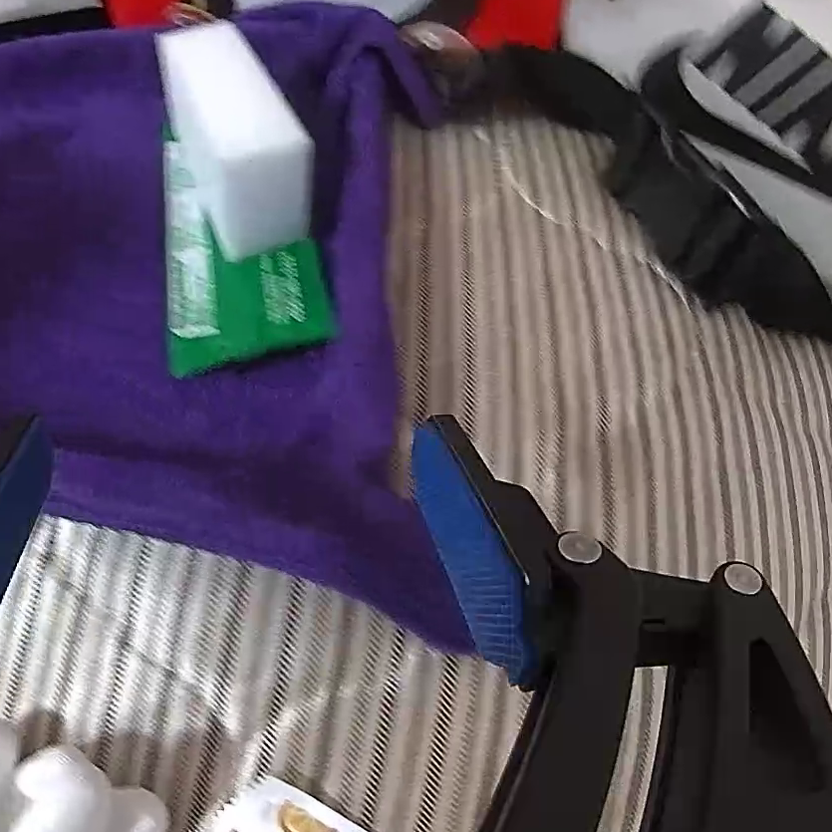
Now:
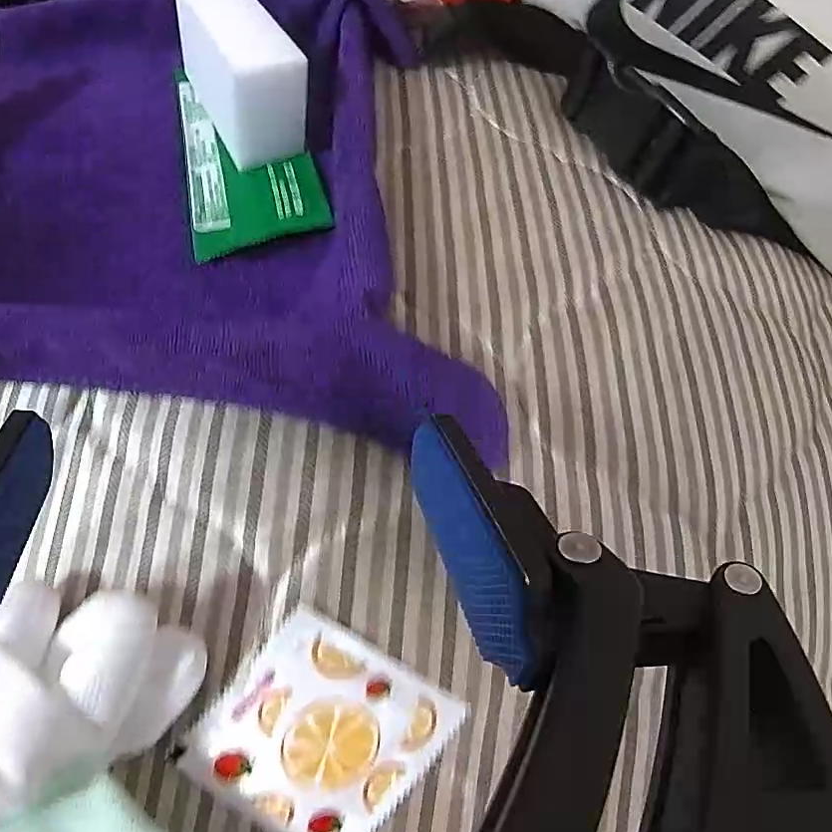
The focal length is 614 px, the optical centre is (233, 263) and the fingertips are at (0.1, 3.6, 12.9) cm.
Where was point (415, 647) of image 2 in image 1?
[389, 814]
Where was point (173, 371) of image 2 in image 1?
[146, 499]
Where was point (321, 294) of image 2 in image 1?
[317, 419]
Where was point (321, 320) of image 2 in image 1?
[315, 451]
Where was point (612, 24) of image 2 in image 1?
[669, 87]
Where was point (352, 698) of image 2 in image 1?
out of view
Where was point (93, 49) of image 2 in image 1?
[73, 97]
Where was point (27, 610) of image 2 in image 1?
out of view
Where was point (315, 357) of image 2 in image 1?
[305, 495]
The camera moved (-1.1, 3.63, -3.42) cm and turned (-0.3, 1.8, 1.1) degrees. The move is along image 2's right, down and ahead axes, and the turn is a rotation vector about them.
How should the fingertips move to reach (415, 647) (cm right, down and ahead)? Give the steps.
Same point in image 1: (389, 814)
Lens distortion: too large to triangulate
Depth by eye ≈ 14.9 cm
Right of the camera ≈ 5.3 cm
Down from the camera ≈ 11.3 cm
From the fingertips = (right, down, depth) - fingertips = (5.3, 11.3, 14.9) - (0.1, 3.6, 12.9) = (5.2, 7.7, 2.0) cm
Between the fingers? no
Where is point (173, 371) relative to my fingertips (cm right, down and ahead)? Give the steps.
Same point in image 1: (146, 499)
Lens distortion: too large to triangulate
Depth by eye ≈ 19.5 cm
Right of the camera = (x - centre x) × depth / focal length = (173 - 233) × 19.5 / 614 = -1.9 cm
Down from the camera = (y - centre y) × depth / focal length = (371 - 263) × 19.5 / 614 = 3.4 cm
From the fingertips = (right, down, depth) - fingertips = (-1.9, 3.4, 19.5) - (0.1, 3.6, 12.9) = (-2.0, -0.2, 6.6) cm
Between the fingers? no
